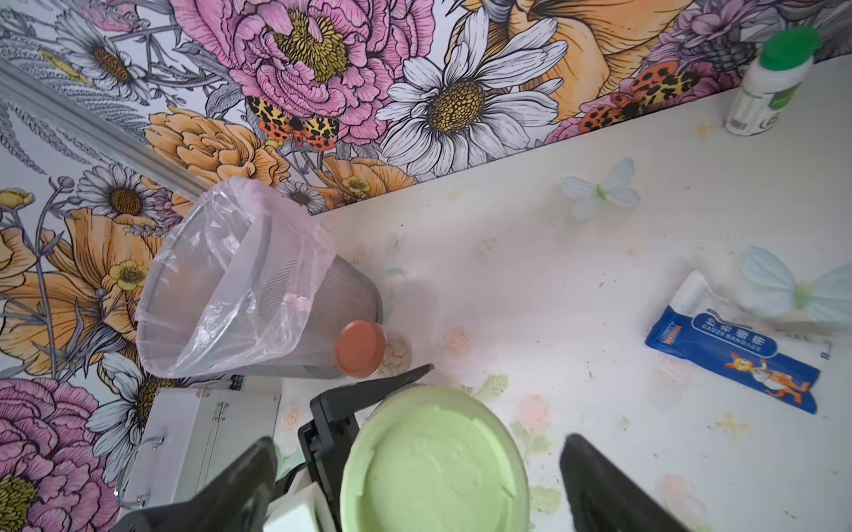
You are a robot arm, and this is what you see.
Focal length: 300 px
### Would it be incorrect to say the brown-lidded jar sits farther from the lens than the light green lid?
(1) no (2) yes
1

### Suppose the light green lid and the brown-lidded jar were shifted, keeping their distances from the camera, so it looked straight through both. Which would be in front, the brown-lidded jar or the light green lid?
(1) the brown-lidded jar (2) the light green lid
2

